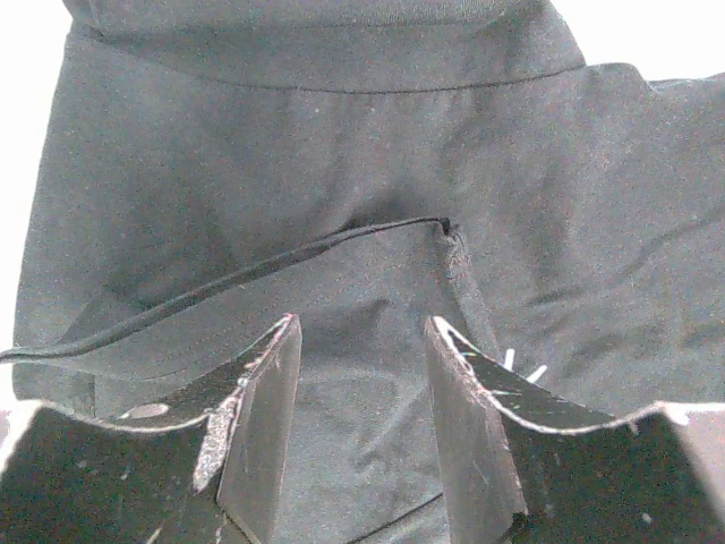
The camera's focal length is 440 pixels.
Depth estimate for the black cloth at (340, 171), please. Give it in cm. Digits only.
18.5
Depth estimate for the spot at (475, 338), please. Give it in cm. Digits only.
19.7
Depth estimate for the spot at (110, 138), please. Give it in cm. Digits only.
17.4
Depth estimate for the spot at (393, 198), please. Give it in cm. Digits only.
19.0
